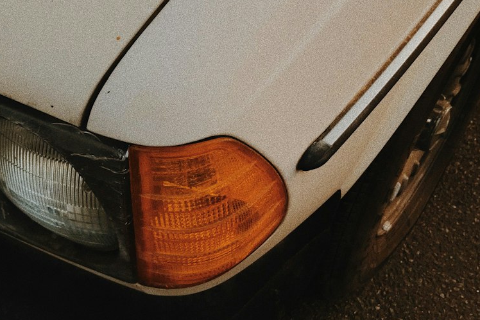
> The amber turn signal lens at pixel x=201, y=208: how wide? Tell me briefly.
15.5 cm, roughly.
